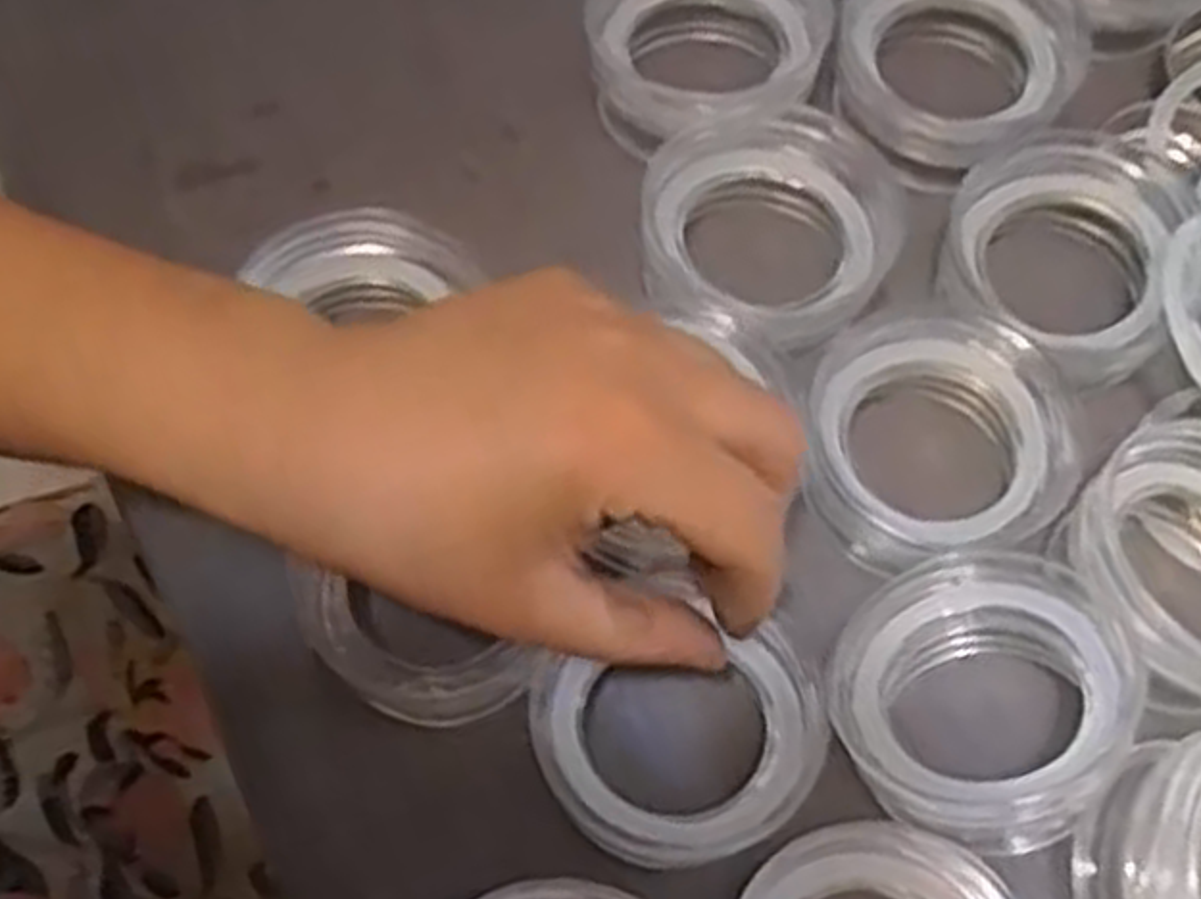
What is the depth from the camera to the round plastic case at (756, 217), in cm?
39.6
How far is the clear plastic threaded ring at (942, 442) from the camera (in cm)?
37.7
